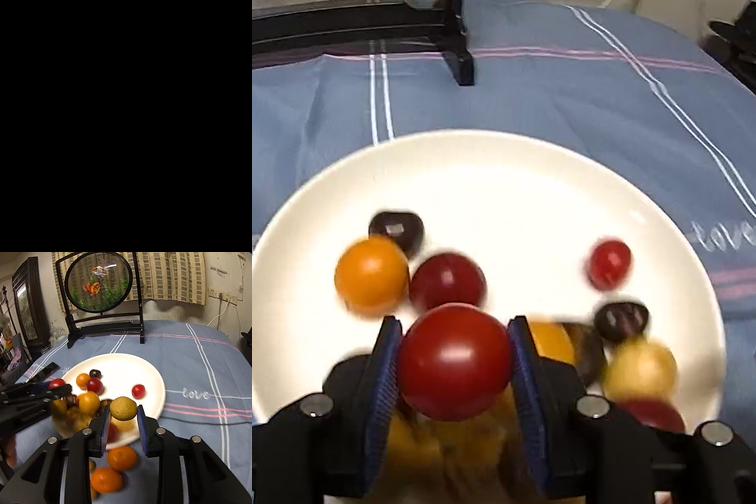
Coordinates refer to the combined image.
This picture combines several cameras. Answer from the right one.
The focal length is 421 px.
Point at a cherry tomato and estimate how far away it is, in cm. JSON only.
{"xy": [610, 262], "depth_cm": 22.4}
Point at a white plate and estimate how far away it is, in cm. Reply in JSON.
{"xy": [521, 168], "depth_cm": 28.6}
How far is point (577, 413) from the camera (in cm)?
7.5
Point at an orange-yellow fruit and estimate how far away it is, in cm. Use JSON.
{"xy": [371, 275], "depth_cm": 19.6}
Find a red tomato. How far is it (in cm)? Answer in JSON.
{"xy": [456, 360], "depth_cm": 9.9}
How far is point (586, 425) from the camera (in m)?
0.072
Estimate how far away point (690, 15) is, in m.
1.086
